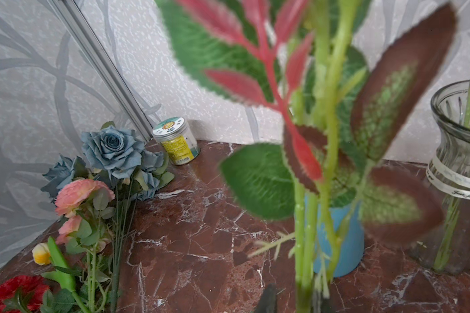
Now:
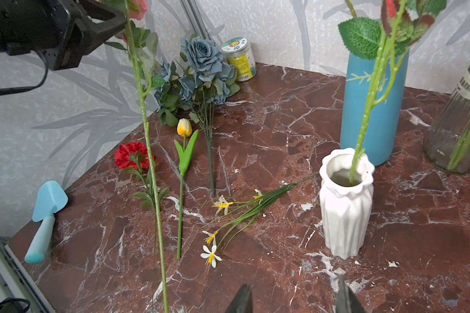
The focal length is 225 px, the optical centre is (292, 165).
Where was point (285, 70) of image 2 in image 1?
[232, 147]
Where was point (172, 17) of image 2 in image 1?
[95, 101]
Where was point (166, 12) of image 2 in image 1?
[87, 96]
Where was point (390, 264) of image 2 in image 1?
out of view
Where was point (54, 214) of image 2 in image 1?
out of view
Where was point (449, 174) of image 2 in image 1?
[439, 274]
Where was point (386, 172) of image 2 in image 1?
[362, 279]
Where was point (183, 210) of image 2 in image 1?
out of view
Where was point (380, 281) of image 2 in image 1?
out of view
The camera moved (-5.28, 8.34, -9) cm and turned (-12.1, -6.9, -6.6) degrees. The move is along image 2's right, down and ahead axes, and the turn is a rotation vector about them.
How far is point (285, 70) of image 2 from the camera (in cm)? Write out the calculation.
In image 1: (232, 147)
Lens distortion: small, but non-square pixels can throw off triangulation
Depth ≈ 68.0 cm
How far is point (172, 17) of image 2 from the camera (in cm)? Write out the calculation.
In image 1: (95, 101)
Lens distortion: small, but non-square pixels can throw off triangulation
Depth ≈ 69.8 cm
